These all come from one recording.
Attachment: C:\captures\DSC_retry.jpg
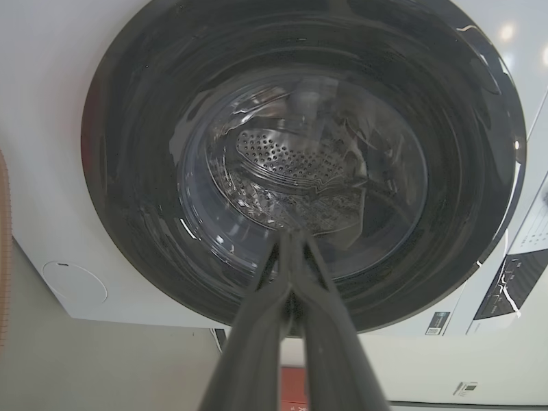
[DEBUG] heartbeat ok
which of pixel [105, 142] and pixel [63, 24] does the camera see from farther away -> pixel [105, 142]
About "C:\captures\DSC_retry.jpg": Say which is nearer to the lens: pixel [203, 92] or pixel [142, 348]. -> pixel [203, 92]
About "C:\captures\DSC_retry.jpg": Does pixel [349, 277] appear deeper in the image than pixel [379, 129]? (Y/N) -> Y
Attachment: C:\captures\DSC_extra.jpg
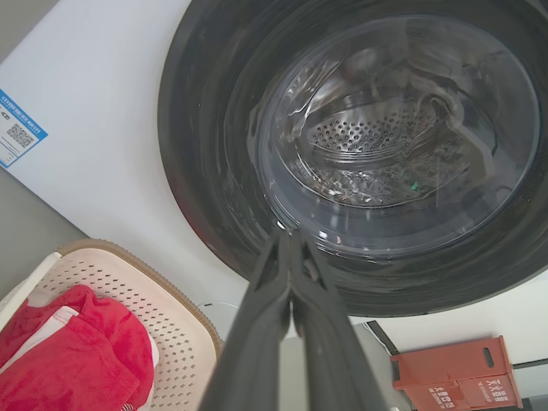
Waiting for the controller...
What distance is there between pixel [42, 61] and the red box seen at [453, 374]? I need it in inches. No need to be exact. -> 58
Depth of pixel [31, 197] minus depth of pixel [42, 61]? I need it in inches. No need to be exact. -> 5
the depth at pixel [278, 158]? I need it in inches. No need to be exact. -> 16
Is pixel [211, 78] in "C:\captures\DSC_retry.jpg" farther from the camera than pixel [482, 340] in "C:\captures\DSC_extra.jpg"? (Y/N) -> N
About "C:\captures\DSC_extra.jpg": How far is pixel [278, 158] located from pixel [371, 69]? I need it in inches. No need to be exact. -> 6
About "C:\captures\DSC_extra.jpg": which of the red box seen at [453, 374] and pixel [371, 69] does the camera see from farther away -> red box seen at [453, 374]
